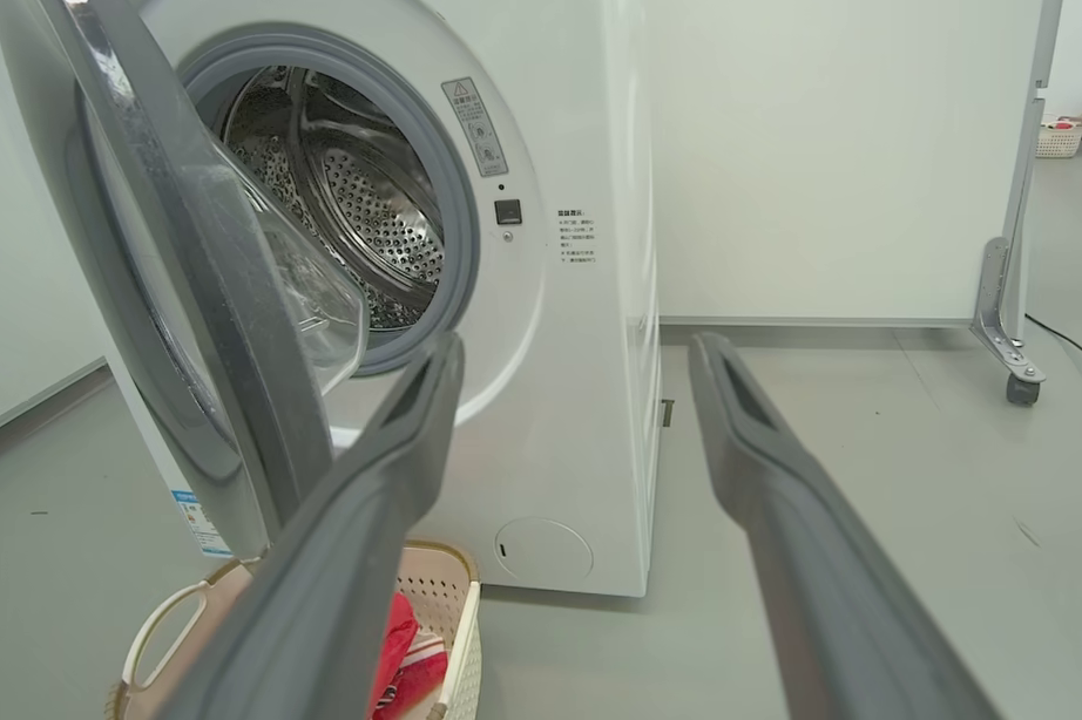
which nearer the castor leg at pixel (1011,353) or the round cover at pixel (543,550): round cover
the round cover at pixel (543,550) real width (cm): 9.7
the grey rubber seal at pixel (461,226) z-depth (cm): 46.1
